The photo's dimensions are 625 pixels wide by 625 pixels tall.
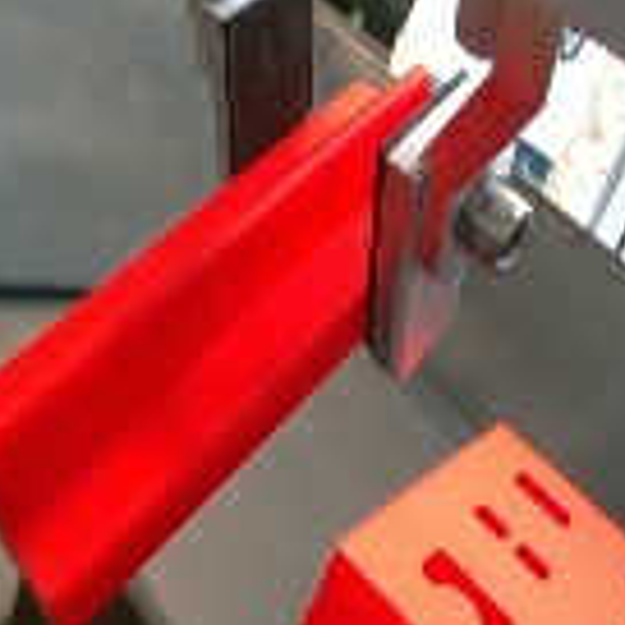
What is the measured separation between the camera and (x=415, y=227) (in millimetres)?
117

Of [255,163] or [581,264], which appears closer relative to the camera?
[255,163]

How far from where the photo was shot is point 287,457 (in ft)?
1.370

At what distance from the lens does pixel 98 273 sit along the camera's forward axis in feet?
1.441

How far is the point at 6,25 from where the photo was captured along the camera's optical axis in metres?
0.420

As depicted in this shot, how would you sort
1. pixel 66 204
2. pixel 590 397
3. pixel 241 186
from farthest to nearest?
pixel 590 397 > pixel 66 204 > pixel 241 186

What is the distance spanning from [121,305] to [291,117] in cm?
5.2

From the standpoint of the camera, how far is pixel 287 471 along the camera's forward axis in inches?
16.00

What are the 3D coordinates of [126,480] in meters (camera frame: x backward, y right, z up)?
(-0.112, -0.030, -0.020)

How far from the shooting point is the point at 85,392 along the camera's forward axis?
109mm

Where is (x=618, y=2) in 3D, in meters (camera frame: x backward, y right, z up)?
(-0.065, 0.027, 0.020)

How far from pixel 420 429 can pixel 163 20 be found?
29.2 cm

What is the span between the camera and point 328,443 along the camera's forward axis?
0.455 metres

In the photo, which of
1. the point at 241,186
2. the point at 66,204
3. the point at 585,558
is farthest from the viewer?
the point at 66,204

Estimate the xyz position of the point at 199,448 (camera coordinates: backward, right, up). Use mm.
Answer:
(-115, -18, -17)

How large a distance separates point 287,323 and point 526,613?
0.235 m

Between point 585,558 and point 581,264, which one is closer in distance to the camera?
point 585,558

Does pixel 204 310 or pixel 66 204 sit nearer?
pixel 204 310

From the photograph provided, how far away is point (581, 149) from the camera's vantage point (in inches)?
24.36

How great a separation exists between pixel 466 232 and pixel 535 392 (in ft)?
1.564

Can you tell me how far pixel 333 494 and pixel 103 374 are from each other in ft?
1.029

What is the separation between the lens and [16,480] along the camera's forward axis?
0.105 m

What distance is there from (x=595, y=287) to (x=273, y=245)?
0.483 meters
